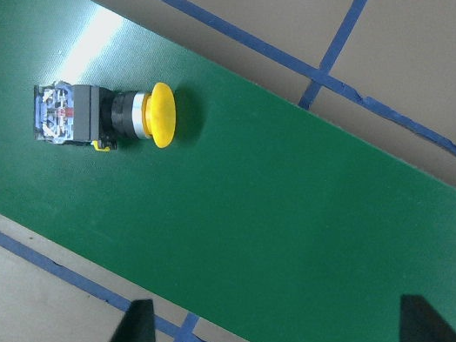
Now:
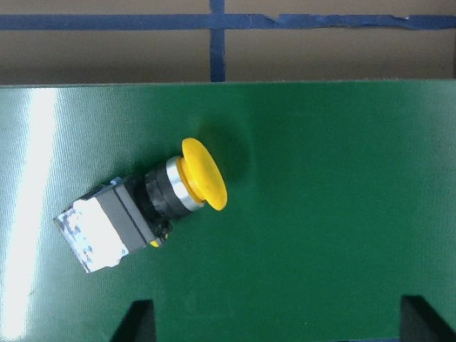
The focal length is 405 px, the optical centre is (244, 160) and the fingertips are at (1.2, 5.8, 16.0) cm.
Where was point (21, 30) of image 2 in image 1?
[176, 8]
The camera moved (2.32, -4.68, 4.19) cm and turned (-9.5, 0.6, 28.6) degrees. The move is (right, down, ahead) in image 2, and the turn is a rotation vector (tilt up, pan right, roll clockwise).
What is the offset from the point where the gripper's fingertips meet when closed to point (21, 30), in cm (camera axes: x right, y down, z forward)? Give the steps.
Match in image 1: (176, 8)
Lens distortion: small
With the camera's turn undone = (176, 8) rotated by (9.5, -0.6, -28.6) degrees = (80, -14)
Parallax in x = 80 − 21 = 59 px
Pixels from centre = 80 − 244 = -164 px
Depth = (focal length × move right − pixels from centre × move ahead) / parallax = (405 × 2.32 − (-164) × 4.19) / 59 = (939.6 − (-687.16)) / 59 = 1626.76 / 59 = 27.6 cm
Right of the camera = (x − centre x) × depth / focal length = (21 − 244) × 27.6 / 405 = -15.2 cm
Down from the camera = (y − centre y) × depth / focal length = (30 − 160) × 27.6 / 405 = -8.9 cm
Offset = (right, down, depth) − fingertips = (-15.2, -8.9, 27.6) − (1.2, 5.8, 16.0) = (-16.4, -14.7, 11.6) cm
Between the fingers? no
